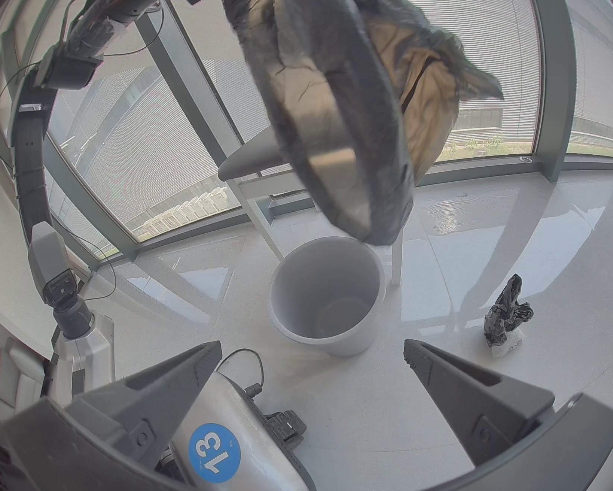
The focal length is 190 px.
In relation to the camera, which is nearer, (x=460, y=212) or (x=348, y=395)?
(x=348, y=395)

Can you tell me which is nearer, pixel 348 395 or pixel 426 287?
pixel 348 395

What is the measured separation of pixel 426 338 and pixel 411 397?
0.149m

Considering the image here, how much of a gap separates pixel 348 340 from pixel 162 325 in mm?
917

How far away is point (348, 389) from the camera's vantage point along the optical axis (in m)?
0.400

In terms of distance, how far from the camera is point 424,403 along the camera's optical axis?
0.315 metres

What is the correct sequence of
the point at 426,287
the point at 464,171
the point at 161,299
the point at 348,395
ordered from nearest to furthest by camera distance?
the point at 348,395, the point at 426,287, the point at 464,171, the point at 161,299

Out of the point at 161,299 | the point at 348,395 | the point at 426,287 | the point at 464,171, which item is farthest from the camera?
the point at 161,299

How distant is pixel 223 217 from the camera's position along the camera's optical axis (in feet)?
3.474

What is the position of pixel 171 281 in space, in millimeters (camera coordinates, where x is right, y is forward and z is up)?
(-764, 946, -199)

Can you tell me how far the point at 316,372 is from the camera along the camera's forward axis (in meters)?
0.450

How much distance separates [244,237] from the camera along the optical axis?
954 millimetres

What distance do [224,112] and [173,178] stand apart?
482mm

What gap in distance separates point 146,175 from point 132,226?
633mm

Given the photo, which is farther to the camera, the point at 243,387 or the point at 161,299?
the point at 161,299

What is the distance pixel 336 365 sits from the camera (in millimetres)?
448

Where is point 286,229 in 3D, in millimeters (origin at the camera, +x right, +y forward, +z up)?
(-95, 889, 76)

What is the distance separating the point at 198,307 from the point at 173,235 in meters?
0.710

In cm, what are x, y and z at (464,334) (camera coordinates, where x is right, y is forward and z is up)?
(40.0, 37.3, -22.4)

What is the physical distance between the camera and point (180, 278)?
3.036ft

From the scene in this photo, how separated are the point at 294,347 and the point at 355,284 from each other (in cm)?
25.3

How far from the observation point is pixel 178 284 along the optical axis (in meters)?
0.901

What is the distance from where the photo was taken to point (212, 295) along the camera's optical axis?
0.771 meters
